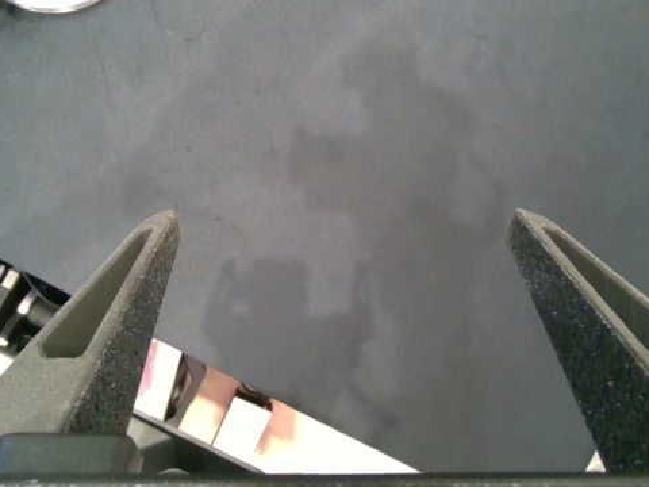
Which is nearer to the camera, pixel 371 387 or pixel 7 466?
pixel 7 466

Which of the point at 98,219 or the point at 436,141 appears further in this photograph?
the point at 436,141

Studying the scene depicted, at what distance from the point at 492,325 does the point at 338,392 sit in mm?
136

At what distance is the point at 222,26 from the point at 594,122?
0.312 m

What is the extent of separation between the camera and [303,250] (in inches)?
13.57

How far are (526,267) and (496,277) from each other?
0.849 feet

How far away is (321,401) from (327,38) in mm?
287

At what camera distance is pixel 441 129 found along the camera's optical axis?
14.08 inches

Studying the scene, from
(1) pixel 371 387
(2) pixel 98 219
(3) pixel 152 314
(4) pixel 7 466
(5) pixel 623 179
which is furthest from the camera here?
(5) pixel 623 179

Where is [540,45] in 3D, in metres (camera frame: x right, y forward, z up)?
(0.176, 0.367, 0.163)

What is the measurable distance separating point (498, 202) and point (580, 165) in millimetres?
77

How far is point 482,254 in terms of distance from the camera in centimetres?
36.1

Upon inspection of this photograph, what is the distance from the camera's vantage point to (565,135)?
369 millimetres

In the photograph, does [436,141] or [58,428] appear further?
[436,141]

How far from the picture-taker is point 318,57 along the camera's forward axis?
0.346 metres

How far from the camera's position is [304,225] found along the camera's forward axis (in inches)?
13.58

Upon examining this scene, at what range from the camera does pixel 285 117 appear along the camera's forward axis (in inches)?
13.50

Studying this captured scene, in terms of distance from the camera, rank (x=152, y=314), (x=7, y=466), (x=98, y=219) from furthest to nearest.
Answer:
(x=98, y=219) > (x=152, y=314) > (x=7, y=466)

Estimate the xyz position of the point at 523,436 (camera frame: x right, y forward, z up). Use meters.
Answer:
(0.163, 0.365, -0.158)

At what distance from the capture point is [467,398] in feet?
1.180

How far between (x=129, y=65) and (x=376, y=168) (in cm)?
20.7

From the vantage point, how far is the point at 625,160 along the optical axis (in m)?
0.375

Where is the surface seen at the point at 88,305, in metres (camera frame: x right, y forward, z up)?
(-0.048, 0.087, -0.013)
